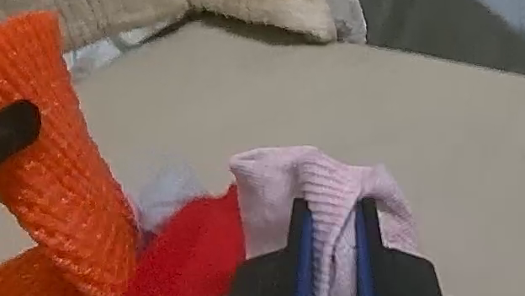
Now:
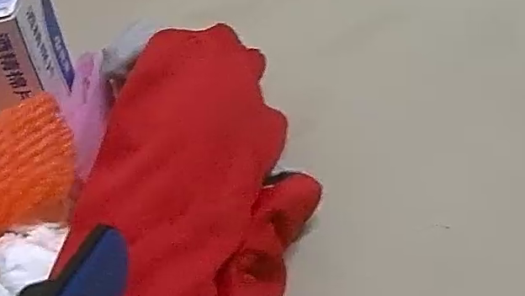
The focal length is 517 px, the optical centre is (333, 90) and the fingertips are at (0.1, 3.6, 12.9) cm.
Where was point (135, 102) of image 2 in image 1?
[163, 269]
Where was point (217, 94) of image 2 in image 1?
[230, 271]
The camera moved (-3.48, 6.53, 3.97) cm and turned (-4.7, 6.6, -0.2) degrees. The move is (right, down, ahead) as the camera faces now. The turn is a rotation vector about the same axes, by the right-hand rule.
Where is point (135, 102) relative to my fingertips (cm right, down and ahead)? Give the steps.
In image 1: (163, 269)
Lens distortion: too large to triangulate
Depth by eye ≈ 18.2 cm
Right of the camera ≈ -7.3 cm
Down from the camera ≈ 0.4 cm
From the fingertips = (right, down, depth) − fingertips = (-7.3, 0.4, 18.2) − (0.1, 3.6, 12.9) = (-7.4, -3.2, 5.3) cm
Between the fingers? no
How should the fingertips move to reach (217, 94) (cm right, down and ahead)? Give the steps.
In image 1: (230, 271)
Lens distortion: too large to triangulate
Depth by eye ≈ 18.9 cm
Right of the camera = (x − centre x) × depth / focal length = (217 − 333) × 18.9 / 517 = -4.2 cm
Down from the camera = (y − centre y) × depth / focal length = (94 − 90) × 18.9 / 517 = 0.1 cm
From the fingertips = (right, down, depth) − fingertips = (-4.2, 0.1, 18.9) − (0.1, 3.6, 12.9) = (-4.3, -3.5, 6.0) cm
Between the fingers? no
